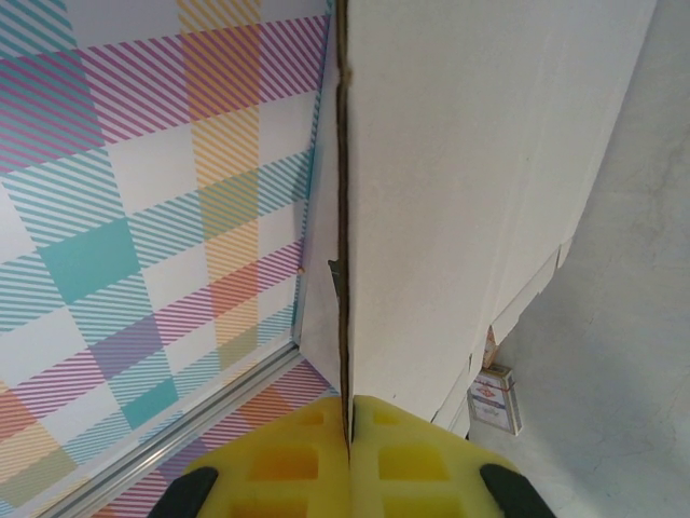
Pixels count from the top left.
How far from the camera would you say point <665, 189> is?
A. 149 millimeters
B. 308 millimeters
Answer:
B
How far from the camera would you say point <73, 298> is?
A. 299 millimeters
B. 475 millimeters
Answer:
B
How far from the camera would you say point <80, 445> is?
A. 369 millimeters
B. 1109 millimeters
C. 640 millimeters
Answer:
C
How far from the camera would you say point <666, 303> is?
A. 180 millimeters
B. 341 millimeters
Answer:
B
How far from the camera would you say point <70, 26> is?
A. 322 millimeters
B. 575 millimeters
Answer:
A
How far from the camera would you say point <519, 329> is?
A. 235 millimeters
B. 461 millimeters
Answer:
B
